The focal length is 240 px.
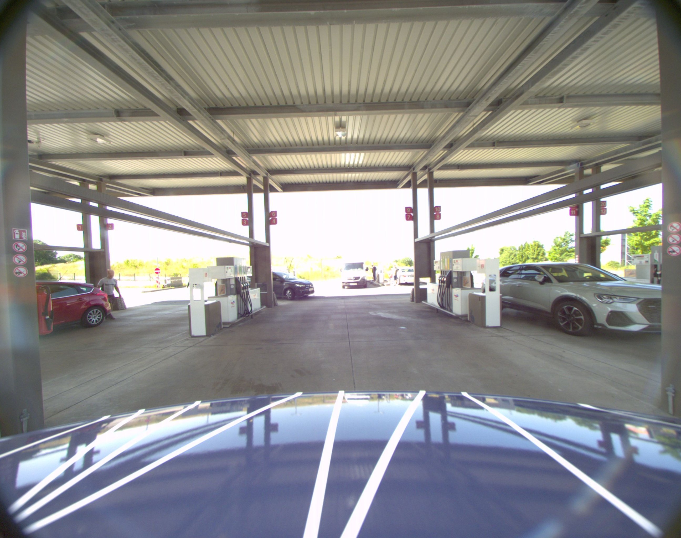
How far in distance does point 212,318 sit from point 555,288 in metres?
8.06

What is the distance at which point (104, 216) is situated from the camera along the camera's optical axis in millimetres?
3093

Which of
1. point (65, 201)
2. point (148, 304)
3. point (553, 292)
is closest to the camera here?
point (65, 201)

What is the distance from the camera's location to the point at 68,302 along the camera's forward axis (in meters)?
6.76

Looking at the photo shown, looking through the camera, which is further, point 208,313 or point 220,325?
point 220,325

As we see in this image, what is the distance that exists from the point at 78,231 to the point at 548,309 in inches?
657

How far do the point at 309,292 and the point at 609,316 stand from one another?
35.6 ft

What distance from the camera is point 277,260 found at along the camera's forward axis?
55.1 meters

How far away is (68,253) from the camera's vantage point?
28.9 ft

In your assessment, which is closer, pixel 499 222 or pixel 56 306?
pixel 499 222

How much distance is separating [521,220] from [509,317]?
152 inches

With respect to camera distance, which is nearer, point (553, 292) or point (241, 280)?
point (553, 292)

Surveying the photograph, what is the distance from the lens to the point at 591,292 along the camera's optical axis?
477 cm

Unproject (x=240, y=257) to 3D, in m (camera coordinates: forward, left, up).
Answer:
(56.64, 24.01, 3.40)

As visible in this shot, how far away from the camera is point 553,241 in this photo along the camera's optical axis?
32.1 m

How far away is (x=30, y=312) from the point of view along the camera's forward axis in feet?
7.70

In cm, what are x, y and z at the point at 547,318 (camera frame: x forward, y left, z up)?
(553, -475, -108)

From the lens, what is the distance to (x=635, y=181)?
2.47 meters

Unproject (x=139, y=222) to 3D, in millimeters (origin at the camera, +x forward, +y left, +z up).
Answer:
(3640, 3080, 744)

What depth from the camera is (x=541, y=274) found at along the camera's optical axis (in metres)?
5.89

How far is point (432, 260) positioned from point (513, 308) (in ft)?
13.1

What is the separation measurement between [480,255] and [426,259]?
3168 centimetres

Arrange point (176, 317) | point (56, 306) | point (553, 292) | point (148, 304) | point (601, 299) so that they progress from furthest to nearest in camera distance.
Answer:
point (148, 304) → point (176, 317) → point (56, 306) → point (553, 292) → point (601, 299)
